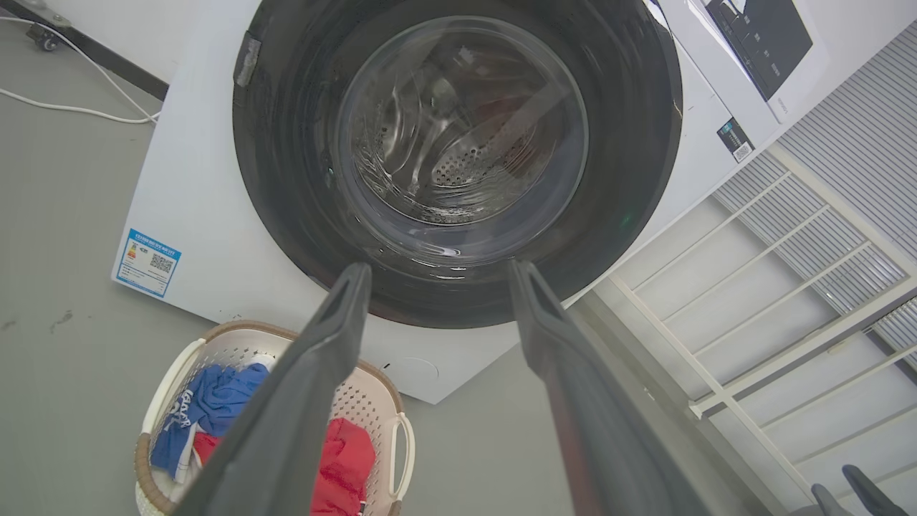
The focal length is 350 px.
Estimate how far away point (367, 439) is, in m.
0.502
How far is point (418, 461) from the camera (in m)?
0.660
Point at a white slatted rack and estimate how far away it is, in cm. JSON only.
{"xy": [810, 341], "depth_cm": 145.6}
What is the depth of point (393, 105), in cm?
42.3
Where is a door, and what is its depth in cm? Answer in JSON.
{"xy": [286, 179], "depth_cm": 40.2}
